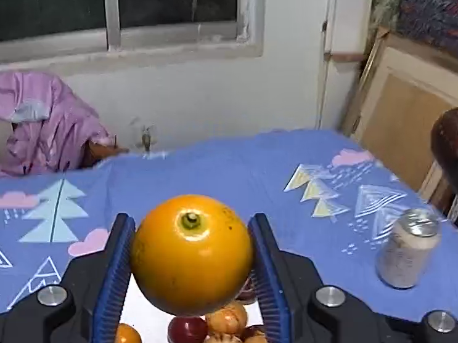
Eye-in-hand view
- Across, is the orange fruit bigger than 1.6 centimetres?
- yes
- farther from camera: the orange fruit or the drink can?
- the drink can
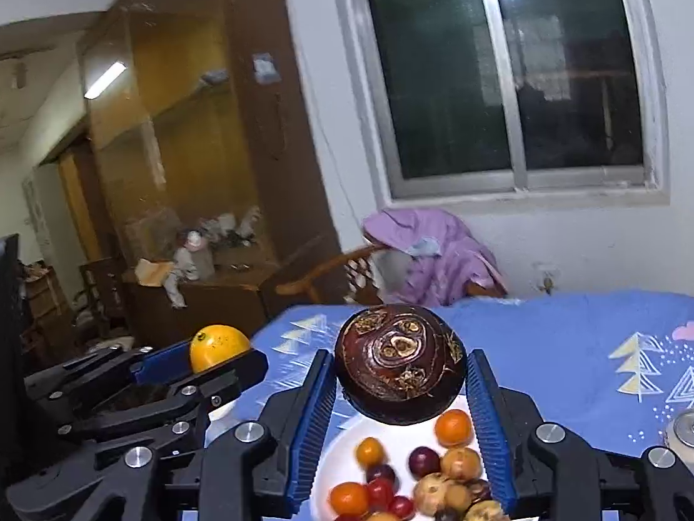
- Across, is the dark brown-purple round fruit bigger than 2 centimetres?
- yes
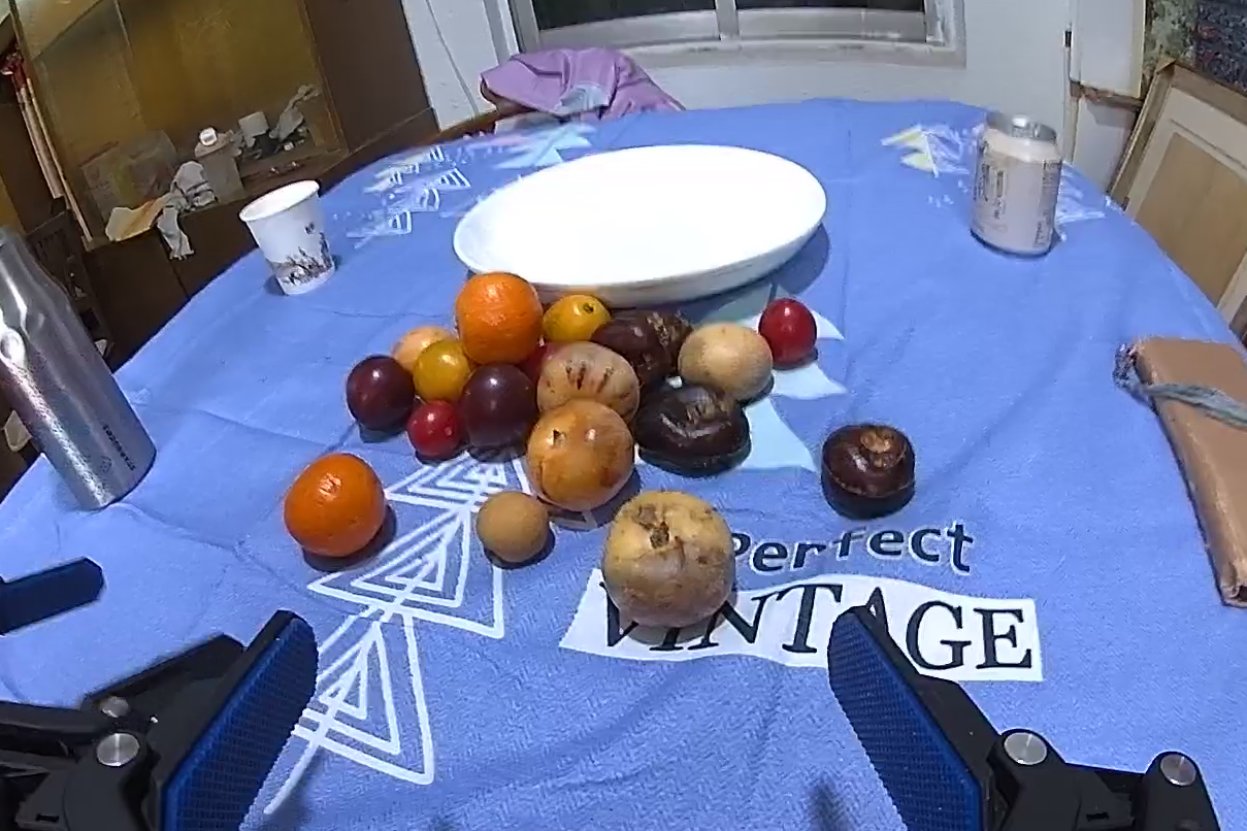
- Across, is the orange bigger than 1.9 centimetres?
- yes
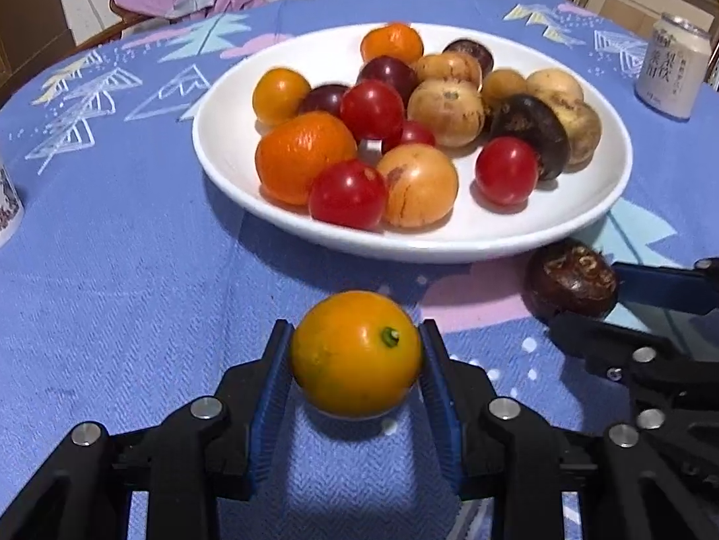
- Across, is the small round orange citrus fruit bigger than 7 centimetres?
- no
